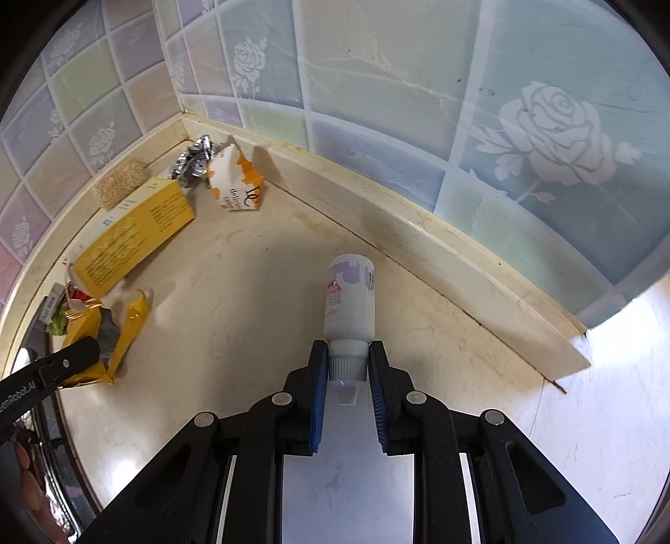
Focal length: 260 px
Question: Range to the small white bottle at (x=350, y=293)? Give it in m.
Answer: The small white bottle at (x=350, y=293) sits about 0.117 metres away.

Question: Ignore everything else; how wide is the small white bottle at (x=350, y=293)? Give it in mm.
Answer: Maybe 22 millimetres.

